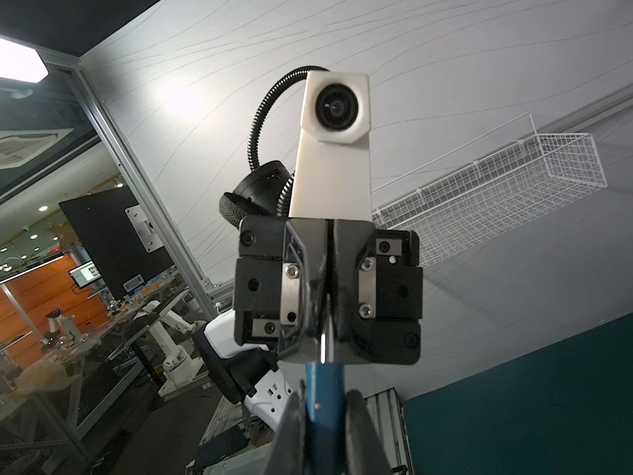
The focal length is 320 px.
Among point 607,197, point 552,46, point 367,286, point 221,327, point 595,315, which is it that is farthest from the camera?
point 595,315

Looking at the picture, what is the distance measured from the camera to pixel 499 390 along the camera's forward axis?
646mm

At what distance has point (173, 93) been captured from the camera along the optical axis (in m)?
0.66

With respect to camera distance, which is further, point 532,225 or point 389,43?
point 532,225

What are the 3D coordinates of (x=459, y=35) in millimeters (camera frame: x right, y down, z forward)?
(267, -353, 576)

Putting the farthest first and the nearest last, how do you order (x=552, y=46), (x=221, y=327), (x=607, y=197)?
(x=607, y=197) > (x=552, y=46) > (x=221, y=327)

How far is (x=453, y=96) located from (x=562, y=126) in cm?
21.1

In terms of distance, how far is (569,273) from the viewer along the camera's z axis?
2.189 feet

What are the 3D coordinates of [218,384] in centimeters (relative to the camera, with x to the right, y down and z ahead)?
(-14.4, 20.4, 49.3)

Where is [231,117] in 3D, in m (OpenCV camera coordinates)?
(-0.172, -0.232, 0.660)

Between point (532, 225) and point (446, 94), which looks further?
point (532, 225)

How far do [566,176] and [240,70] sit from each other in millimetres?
642

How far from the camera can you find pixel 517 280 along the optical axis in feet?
2.24

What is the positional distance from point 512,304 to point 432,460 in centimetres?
34.5

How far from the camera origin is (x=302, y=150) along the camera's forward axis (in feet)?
0.58

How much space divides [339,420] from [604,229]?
0.81 meters

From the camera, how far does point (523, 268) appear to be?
676mm

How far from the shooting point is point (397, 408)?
73.2cm

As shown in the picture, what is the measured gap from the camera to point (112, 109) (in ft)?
2.23

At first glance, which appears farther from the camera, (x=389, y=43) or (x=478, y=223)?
(x=478, y=223)

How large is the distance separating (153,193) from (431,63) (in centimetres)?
62.9

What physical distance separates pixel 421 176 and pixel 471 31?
0.26 meters

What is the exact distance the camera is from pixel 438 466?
58.1 cm
